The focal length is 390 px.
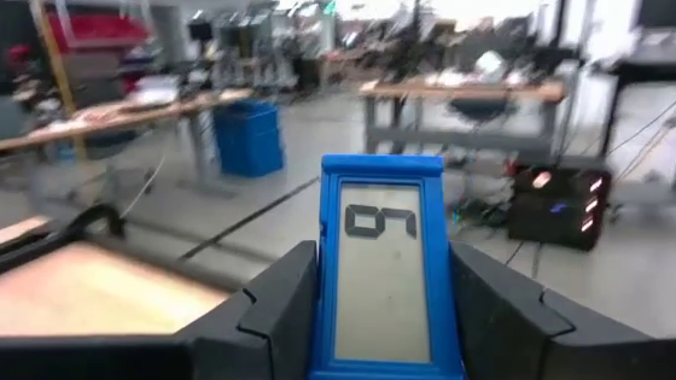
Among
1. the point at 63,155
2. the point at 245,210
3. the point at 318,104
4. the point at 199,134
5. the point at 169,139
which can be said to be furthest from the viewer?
the point at 318,104

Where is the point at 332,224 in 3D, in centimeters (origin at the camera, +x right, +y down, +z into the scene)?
(-0.1, 0.9, 10.1)

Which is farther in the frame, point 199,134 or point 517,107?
point 199,134

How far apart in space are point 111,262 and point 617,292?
2021mm

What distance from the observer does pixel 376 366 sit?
85 mm

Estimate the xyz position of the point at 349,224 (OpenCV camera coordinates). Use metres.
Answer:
(0.003, 0.009, 0.102)

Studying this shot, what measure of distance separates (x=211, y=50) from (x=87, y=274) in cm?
509.5

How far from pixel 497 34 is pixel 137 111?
2.273m

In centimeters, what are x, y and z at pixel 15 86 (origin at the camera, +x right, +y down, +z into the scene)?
(-153.5, -49.4, 184.4)

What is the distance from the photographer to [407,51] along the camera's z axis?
2.608 metres

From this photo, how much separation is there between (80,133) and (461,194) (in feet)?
8.064

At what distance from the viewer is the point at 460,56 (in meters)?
2.497

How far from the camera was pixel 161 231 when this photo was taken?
260.5cm

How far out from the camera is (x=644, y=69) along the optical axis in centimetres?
214.3

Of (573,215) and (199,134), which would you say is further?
(199,134)

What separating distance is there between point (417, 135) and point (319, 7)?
3396mm

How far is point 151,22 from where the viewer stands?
5301 mm

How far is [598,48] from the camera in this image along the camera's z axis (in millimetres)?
2870

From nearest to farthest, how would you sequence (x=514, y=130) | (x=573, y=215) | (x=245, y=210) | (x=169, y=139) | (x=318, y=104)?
1. (x=573, y=215)
2. (x=514, y=130)
3. (x=245, y=210)
4. (x=169, y=139)
5. (x=318, y=104)

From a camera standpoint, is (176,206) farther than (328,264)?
Yes

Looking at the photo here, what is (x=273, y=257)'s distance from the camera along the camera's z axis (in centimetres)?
225.1

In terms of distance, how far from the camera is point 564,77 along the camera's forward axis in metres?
2.265

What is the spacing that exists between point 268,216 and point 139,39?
11.055 feet
